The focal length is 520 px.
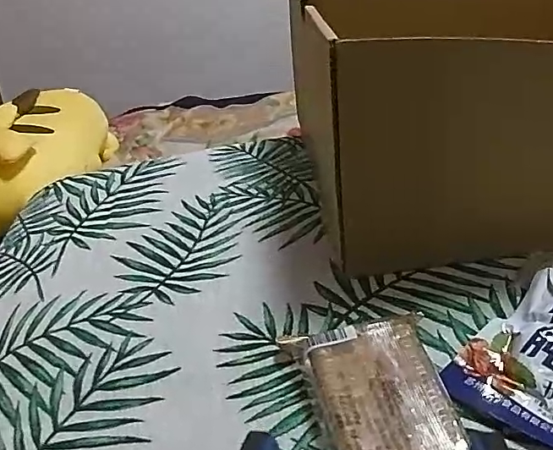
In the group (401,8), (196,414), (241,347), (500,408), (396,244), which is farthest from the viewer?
(401,8)

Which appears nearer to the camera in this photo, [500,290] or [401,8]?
[500,290]

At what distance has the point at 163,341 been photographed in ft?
0.798

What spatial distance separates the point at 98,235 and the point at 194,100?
105.3 cm

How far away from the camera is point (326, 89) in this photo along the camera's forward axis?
22.1cm

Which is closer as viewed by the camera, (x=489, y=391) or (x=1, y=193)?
(x=489, y=391)

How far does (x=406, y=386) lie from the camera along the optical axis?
176 mm

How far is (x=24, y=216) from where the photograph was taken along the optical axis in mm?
377

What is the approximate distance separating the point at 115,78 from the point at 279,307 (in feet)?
6.281

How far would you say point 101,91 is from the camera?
1963mm

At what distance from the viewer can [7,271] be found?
12.56 inches

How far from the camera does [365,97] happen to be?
0.209 m

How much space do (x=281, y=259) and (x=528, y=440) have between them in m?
0.161

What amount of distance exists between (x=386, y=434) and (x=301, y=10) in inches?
9.61

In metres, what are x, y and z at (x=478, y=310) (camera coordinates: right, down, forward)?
(0.096, 0.040, 0.233)

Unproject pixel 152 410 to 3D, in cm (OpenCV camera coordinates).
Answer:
(-5.5, 7.7, 20.9)

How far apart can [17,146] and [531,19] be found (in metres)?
0.766

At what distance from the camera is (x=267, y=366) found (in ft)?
0.727

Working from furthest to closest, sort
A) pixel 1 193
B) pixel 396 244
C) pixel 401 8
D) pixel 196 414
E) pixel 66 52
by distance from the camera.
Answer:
pixel 66 52, pixel 1 193, pixel 401 8, pixel 396 244, pixel 196 414

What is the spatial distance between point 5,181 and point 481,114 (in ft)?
2.536

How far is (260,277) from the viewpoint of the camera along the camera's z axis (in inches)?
10.83

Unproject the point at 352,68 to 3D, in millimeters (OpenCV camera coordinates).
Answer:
(28, -64, 202)

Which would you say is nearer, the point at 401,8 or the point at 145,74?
the point at 401,8
